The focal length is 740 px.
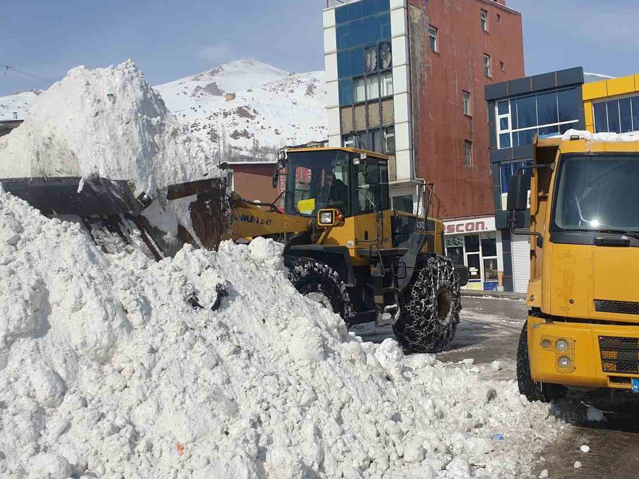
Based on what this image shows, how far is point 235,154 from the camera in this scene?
72.7 m

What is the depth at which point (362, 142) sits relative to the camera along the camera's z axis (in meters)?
35.3

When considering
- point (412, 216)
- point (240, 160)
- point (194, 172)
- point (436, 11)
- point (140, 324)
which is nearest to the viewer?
point (140, 324)

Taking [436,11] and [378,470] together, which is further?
[436,11]

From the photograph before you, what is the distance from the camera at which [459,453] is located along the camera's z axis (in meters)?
5.73

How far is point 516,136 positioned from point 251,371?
27.4 metres

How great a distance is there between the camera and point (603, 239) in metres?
5.72

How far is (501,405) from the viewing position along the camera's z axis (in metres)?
6.81

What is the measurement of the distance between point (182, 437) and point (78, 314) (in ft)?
4.30

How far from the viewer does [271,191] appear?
12.5 meters

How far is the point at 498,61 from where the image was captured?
39.3 metres

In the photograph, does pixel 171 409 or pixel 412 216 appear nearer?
pixel 171 409

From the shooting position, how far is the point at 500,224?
97.3 feet

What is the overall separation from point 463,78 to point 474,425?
32601 millimetres

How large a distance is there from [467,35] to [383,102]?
22.1ft

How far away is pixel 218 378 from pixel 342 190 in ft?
18.1

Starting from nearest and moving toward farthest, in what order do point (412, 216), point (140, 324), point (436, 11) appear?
point (140, 324) → point (412, 216) → point (436, 11)

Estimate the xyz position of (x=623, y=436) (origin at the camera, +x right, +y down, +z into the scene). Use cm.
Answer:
(262, 170, 626)

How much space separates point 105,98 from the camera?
728cm

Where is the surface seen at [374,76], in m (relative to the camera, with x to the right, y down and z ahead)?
(2.57, -7.64, 34.36)

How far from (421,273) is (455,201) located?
25004 mm

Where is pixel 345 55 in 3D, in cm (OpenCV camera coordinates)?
(126, -881, 3506)

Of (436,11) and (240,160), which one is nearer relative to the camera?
(436,11)
